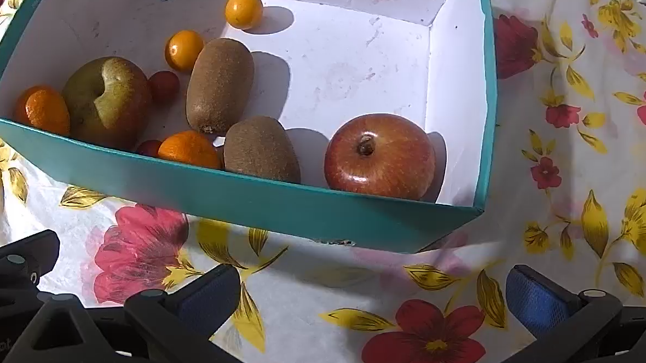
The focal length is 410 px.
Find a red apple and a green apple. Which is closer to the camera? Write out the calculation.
Red apple: at (379, 155), depth ≈ 23.8 cm
Green apple: at (107, 102), depth ≈ 21.4 cm
Compare the depths: 21.4 < 23.8
Answer: green apple
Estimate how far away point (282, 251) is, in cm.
25.8
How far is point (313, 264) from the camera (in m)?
0.26
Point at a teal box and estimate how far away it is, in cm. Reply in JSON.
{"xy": [256, 192], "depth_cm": 17.8}
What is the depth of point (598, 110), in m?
0.35
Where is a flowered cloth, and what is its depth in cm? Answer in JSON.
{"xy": [612, 184], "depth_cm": 32.6}
